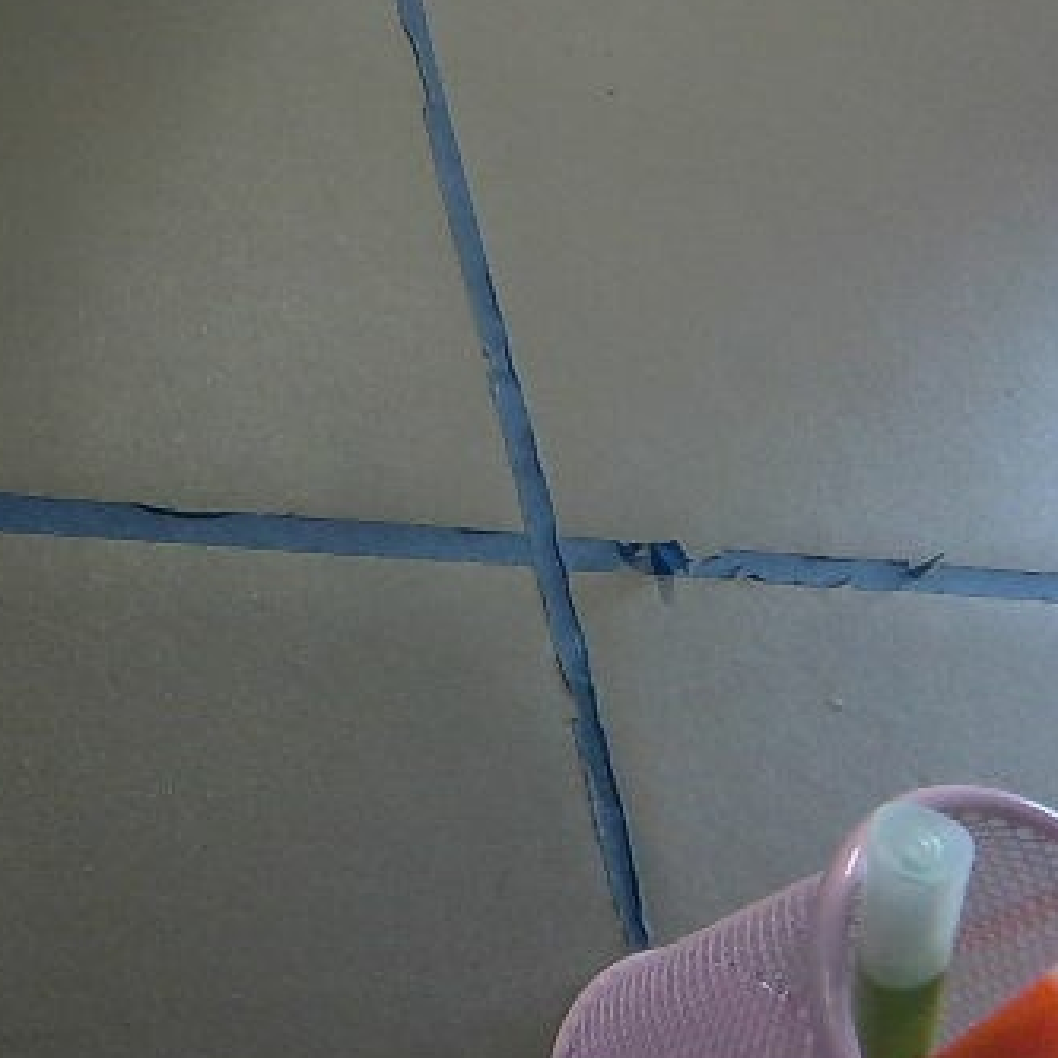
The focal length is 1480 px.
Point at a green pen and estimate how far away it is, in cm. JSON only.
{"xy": [919, 849], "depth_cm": 23.2}
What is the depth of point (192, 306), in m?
0.39
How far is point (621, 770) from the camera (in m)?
0.36
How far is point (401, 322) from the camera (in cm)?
41.7
